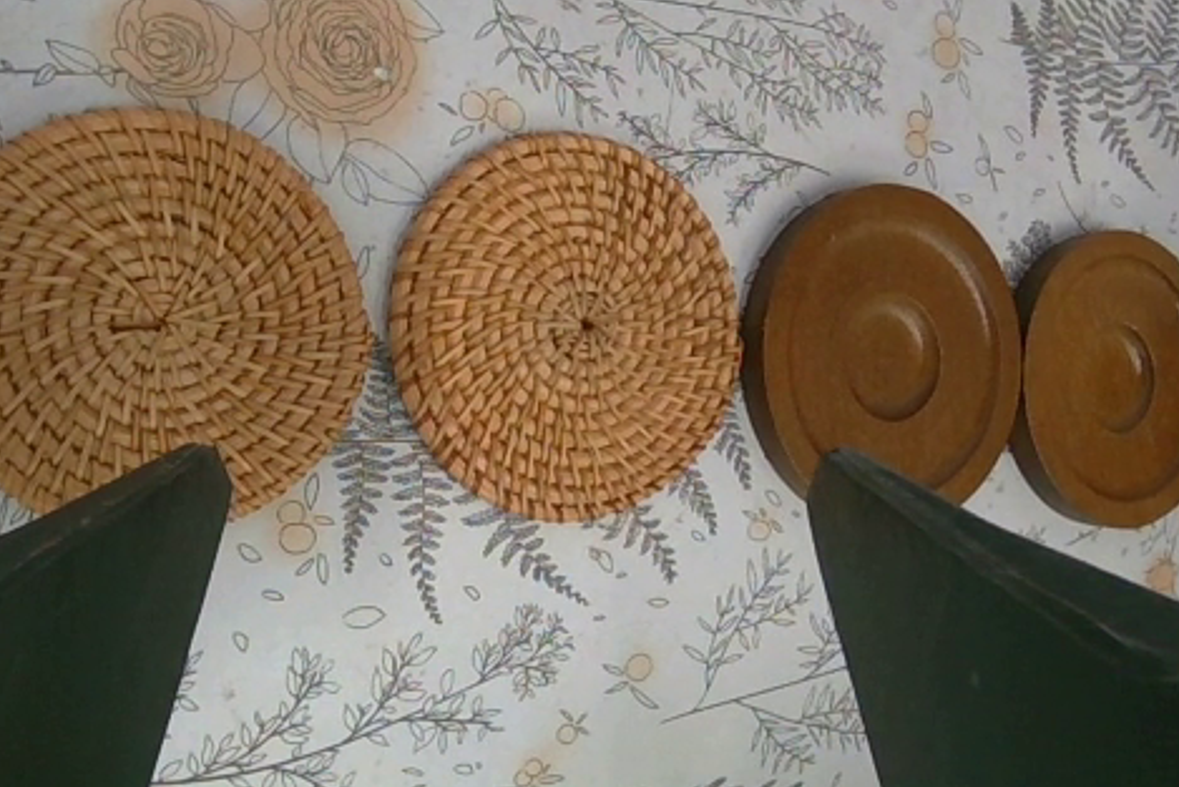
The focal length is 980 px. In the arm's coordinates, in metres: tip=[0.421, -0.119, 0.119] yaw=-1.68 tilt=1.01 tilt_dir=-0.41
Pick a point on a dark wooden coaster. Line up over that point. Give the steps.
Dark wooden coaster: at (881, 320)
Where the gripper would land: (339, 446)
Gap right in the picture: about 0.172 m
Gap up in the picture: about 0.038 m
Picture right, in the arm's axes = (cos(yaw), sin(yaw)) = (cos(-1.68), sin(-1.68)) = (-0.109, -0.994)
Picture up, in the arm's axes = (-sin(yaw), cos(yaw)) = (0.994, -0.109)
Move = gap right * picture right + gap up * picture up = 0.172 * (-0.109, -0.994) + 0.038 * (0.994, -0.109) = (0.019, -0.175) m
New position = tip + move = (0.421, -0.119) + (0.019, -0.175) = (0.440, -0.294) m
Length of the move = sqrt(0.019^2 + (-0.175)^2) = 0.176 m
Already lined up (within 0.02 m)? 0.176 >= 0.02, so no
